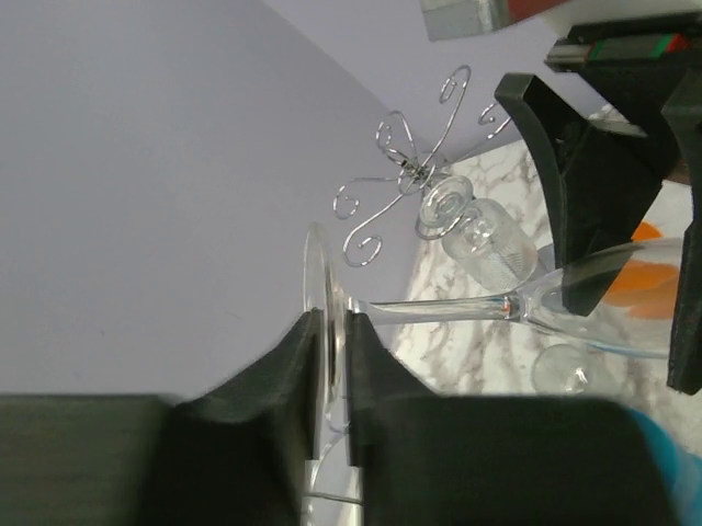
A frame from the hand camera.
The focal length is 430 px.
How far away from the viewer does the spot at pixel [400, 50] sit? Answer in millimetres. Approximately 797 mm.
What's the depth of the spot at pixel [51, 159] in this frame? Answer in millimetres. 568 mm from the camera.
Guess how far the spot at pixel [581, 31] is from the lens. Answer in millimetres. Roughly 148 mm.
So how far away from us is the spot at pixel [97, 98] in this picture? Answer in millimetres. It's about 607 mm away.
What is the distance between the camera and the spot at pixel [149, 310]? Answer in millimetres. I'd estimate 626 mm.
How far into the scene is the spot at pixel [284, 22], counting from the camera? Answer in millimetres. 803 mm.
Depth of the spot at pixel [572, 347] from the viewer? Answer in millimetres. Somewhere near 492 mm.
